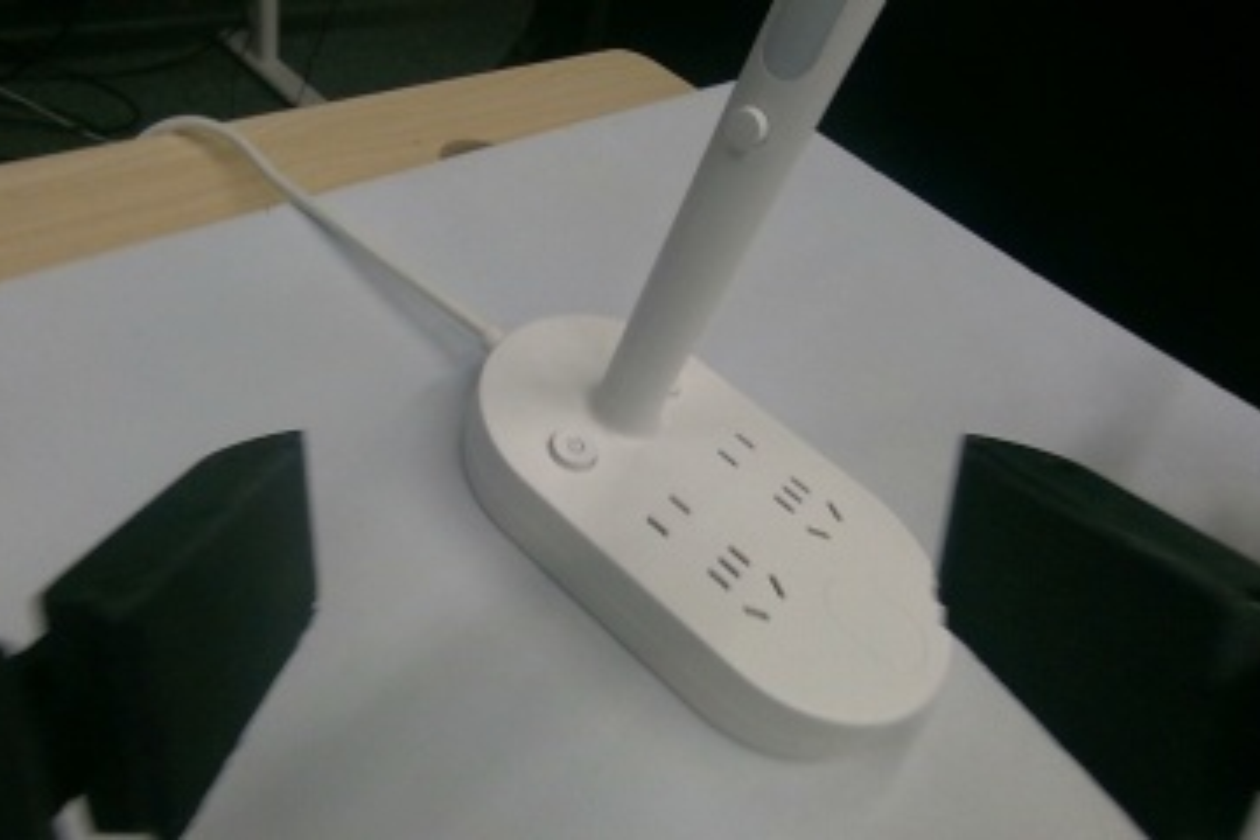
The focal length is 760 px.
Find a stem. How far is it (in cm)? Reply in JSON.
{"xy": [698, 229], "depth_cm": 20.1}
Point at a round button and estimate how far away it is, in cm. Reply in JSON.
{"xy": [575, 453], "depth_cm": 24.3}
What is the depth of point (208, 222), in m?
0.343
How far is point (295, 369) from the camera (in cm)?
27.7
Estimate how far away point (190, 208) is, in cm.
34.8
